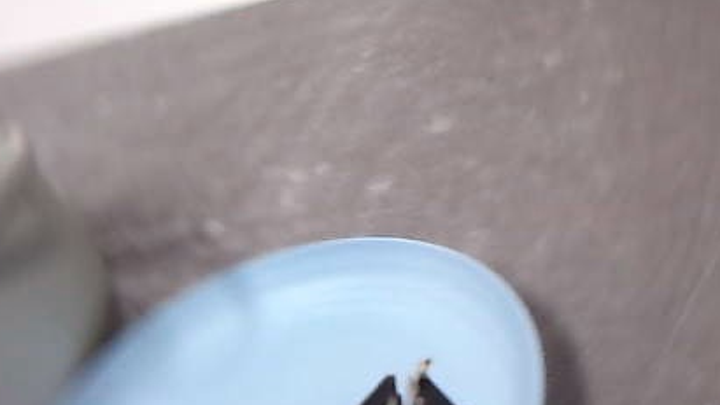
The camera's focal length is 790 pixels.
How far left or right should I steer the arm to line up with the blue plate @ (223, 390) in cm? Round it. left 8
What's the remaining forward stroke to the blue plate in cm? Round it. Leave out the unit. 18
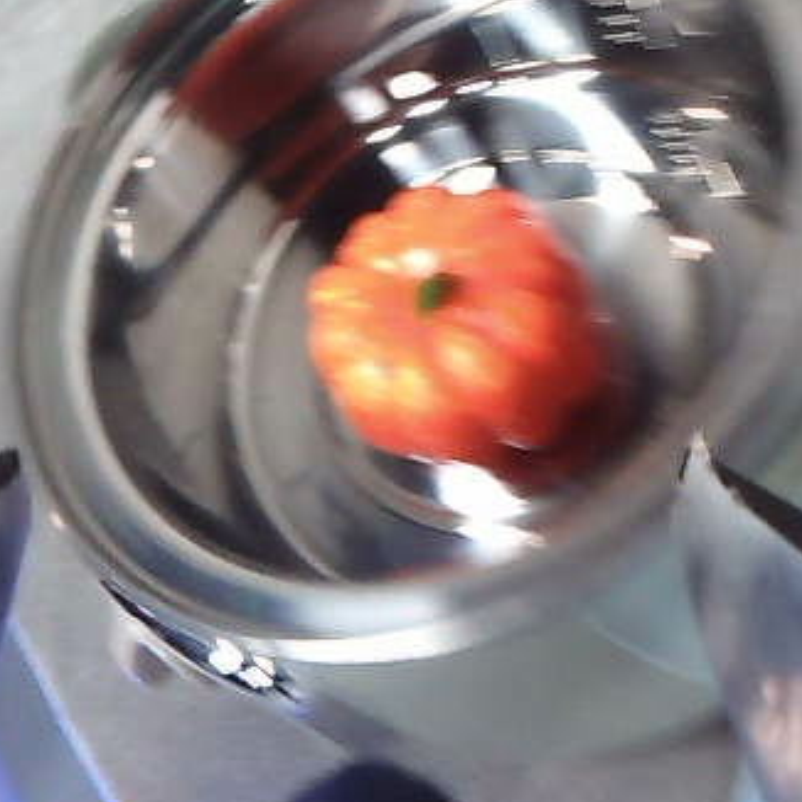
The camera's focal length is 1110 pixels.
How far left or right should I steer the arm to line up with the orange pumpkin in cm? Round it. right 3
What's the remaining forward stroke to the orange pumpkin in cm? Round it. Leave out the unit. 15
